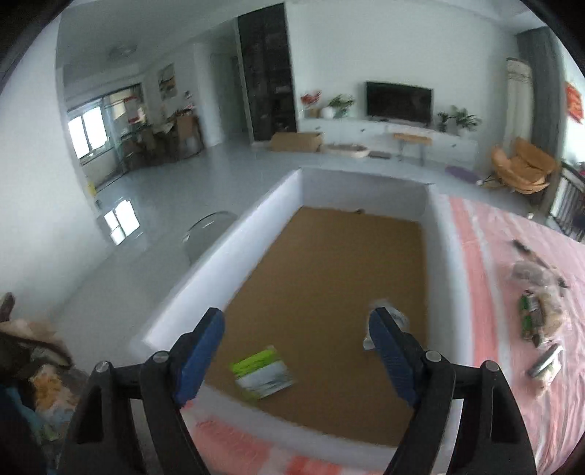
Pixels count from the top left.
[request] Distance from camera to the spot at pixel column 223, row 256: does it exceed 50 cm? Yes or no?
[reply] No
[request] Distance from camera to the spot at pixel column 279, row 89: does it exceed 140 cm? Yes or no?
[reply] Yes
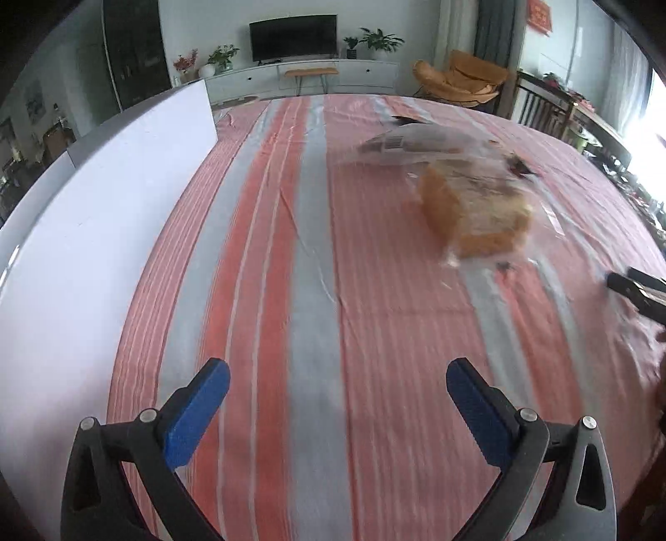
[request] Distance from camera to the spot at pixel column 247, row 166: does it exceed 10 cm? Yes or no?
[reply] Yes
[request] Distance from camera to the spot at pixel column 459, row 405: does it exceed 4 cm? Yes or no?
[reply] Yes
